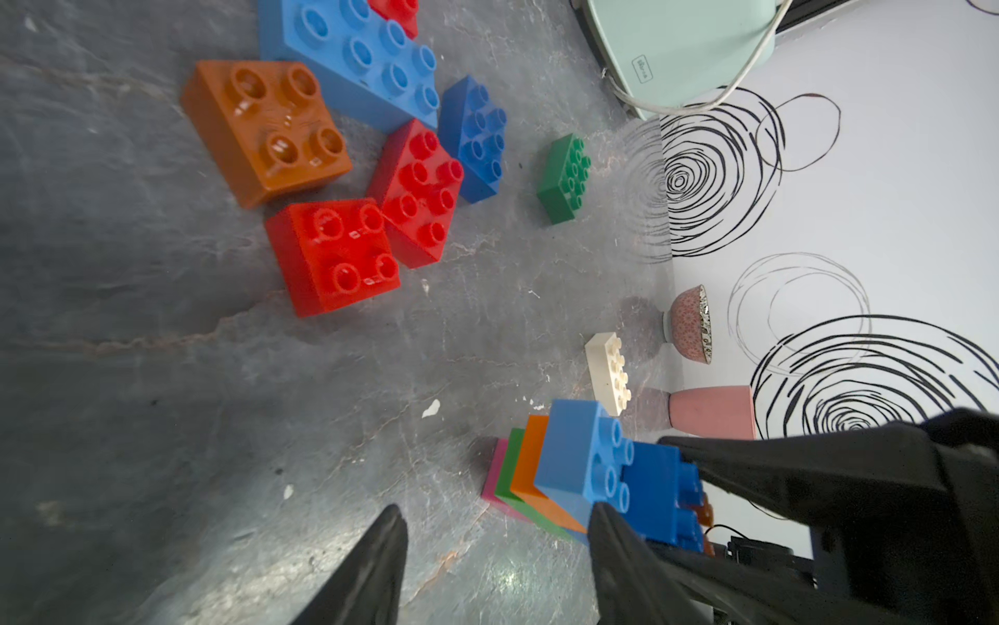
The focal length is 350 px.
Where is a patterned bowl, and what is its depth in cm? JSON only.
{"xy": [692, 325], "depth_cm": 51.4}
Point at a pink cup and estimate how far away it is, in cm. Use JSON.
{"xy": [711, 413], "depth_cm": 50.7}
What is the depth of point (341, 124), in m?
0.14
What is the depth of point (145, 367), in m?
0.09
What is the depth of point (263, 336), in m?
0.11
